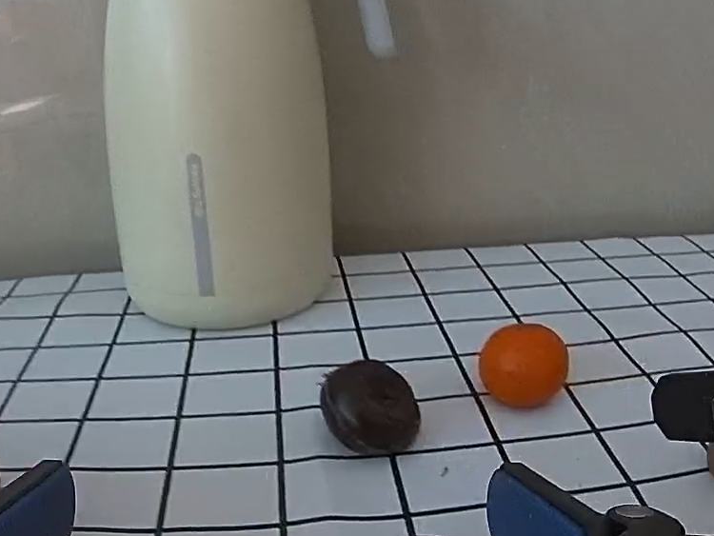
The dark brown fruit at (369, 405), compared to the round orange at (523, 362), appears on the left side in the image.
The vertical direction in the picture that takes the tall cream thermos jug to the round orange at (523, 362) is down.
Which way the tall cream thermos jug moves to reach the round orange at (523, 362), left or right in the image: right.
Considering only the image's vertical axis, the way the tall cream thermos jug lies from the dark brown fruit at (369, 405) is up.
